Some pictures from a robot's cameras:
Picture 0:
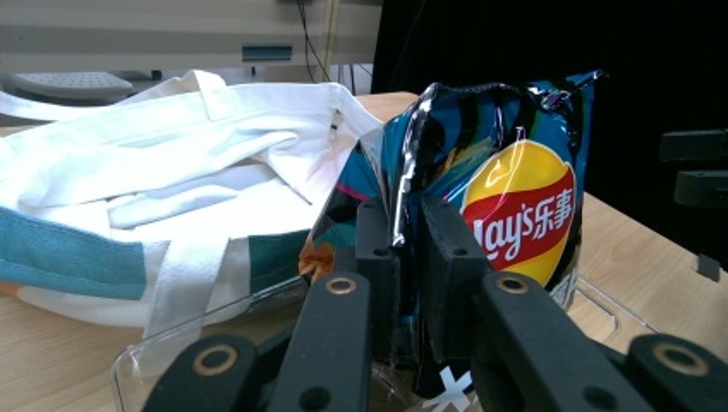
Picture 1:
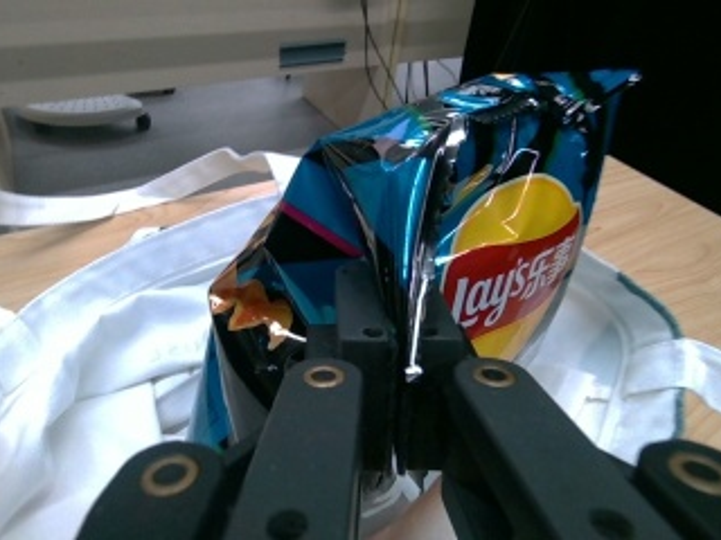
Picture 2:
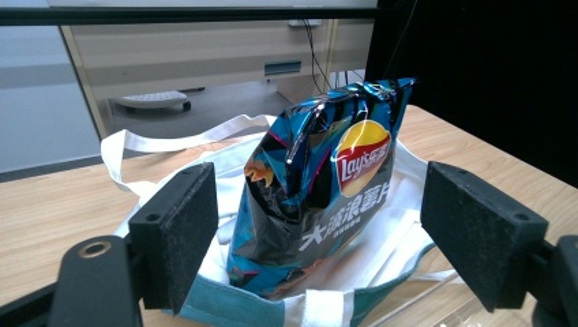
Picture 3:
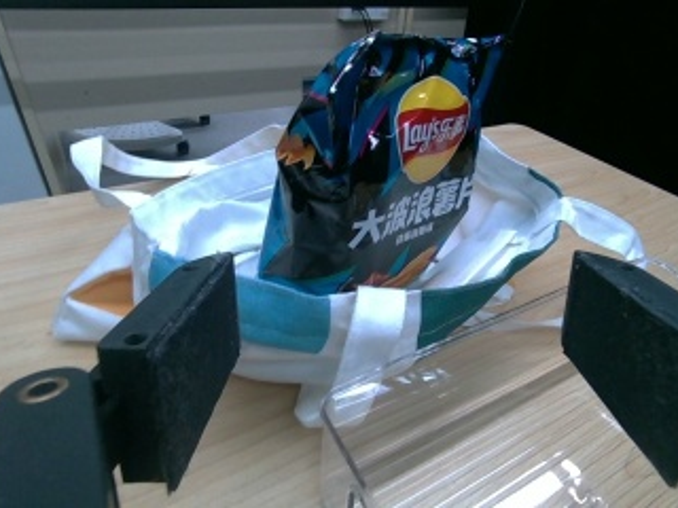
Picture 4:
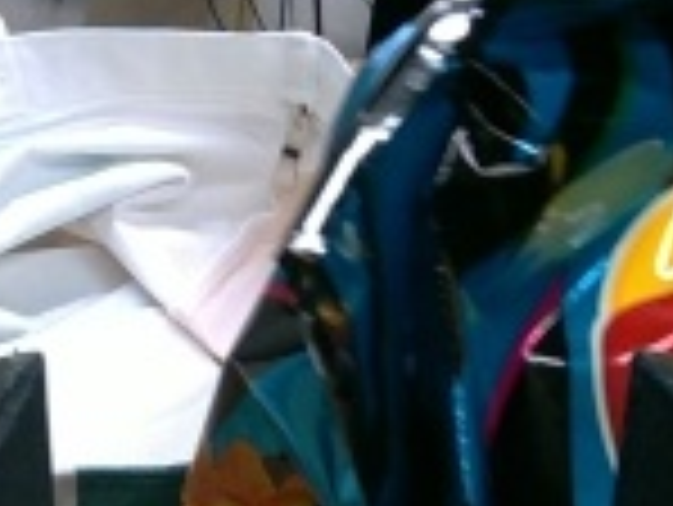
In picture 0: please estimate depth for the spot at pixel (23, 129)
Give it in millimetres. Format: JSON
{"answer_mm": 399}
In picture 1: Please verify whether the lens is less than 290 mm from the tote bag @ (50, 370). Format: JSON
{"answer": true}
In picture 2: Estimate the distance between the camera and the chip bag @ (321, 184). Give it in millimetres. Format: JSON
{"answer_mm": 184}
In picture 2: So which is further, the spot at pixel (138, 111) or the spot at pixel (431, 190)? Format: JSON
{"answer": "spot at pixel (138, 111)"}
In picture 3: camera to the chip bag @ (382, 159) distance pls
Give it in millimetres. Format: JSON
{"answer_mm": 223}
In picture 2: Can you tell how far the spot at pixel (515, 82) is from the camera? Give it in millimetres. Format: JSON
{"answer_mm": 1138}
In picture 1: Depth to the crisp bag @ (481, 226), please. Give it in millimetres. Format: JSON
{"answer_mm": 114}
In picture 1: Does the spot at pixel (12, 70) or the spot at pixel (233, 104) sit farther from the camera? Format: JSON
{"answer": "spot at pixel (233, 104)"}
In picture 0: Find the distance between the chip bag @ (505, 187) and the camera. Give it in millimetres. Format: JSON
{"answer_mm": 133}
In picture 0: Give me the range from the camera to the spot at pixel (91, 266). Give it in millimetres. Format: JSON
{"answer_mm": 166}
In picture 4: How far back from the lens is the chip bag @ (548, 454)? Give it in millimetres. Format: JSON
{"answer_mm": 105}
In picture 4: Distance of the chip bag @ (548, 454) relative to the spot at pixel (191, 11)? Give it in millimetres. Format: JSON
{"answer_mm": 1677}
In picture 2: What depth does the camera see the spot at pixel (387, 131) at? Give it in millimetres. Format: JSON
{"answer_mm": 215}
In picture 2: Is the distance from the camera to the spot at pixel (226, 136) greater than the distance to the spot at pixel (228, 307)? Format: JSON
{"answer": true}
